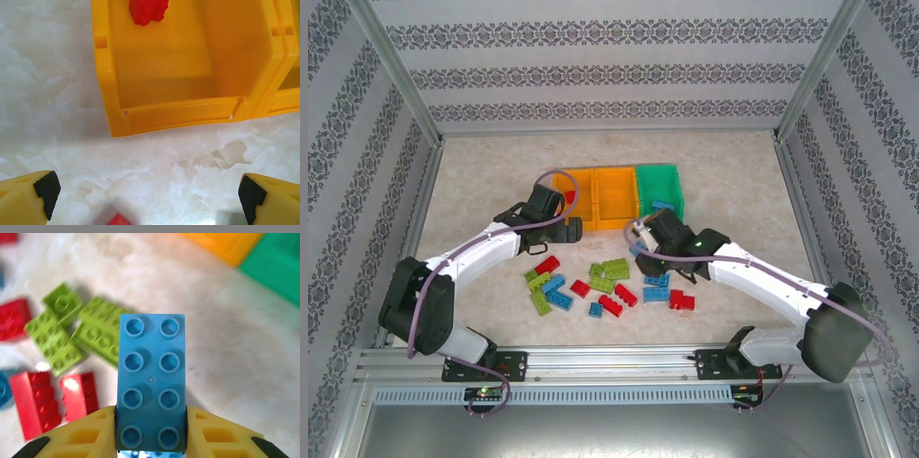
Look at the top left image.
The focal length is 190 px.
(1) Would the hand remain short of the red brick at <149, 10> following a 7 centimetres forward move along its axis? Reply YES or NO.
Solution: YES
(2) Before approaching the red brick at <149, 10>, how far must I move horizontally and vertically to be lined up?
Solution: Right 0.0 centimetres, then up 8.4 centimetres
